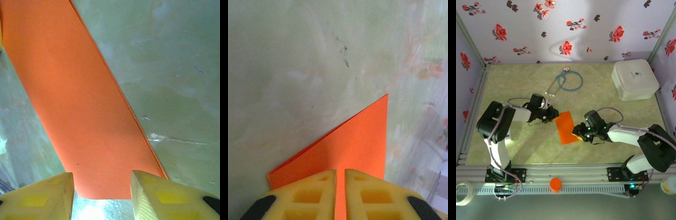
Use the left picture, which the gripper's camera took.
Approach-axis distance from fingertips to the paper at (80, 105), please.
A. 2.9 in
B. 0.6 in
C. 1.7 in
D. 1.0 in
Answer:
C
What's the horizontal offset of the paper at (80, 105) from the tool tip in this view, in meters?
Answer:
0.015 m left
